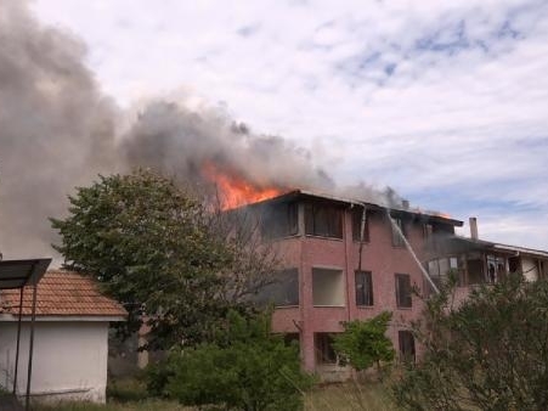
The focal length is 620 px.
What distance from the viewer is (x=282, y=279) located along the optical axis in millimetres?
25407

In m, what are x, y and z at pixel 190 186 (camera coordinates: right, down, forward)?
(-3.48, -0.78, 25.49)

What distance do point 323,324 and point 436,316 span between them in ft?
66.9

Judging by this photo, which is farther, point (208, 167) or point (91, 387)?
point (208, 167)

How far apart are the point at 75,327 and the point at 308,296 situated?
1030 cm

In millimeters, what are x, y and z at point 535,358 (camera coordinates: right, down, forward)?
(2064, 1206, 4974)

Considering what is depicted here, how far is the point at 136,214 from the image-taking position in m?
20.8

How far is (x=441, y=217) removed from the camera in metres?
32.5

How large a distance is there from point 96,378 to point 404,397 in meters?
13.8

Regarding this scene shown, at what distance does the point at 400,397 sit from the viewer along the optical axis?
5.54 meters

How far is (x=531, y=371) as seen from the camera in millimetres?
4945

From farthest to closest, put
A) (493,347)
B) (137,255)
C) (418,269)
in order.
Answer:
(418,269) → (137,255) → (493,347)

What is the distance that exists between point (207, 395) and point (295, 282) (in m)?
16.1

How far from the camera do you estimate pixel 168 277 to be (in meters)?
19.9

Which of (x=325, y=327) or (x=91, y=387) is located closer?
(x=91, y=387)

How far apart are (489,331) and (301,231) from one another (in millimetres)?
20462

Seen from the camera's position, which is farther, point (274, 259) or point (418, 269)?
point (418, 269)

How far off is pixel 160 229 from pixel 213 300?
9.67 feet

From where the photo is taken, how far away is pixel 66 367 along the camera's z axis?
1707cm

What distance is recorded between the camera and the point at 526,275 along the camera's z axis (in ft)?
18.8

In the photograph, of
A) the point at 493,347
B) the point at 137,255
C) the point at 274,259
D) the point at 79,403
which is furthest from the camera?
the point at 274,259

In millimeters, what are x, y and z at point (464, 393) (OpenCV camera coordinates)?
(1654, 1630, 5435)

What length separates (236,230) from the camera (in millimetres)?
24975
